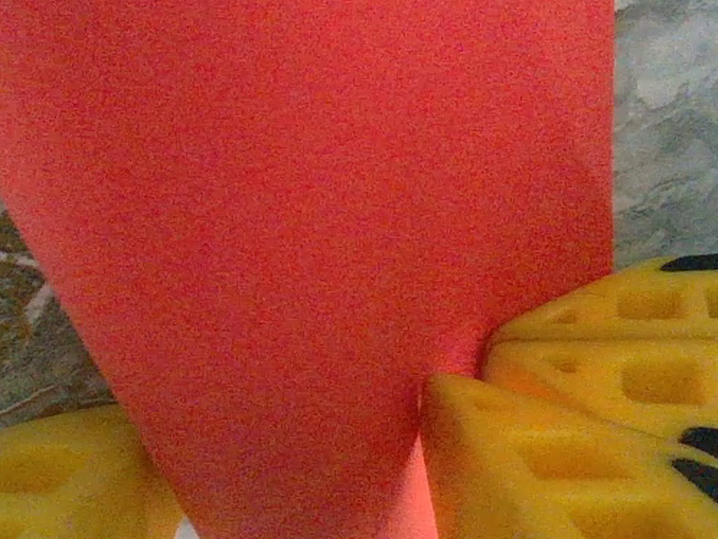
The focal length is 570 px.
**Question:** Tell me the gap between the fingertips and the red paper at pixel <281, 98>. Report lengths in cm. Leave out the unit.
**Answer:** 5.3

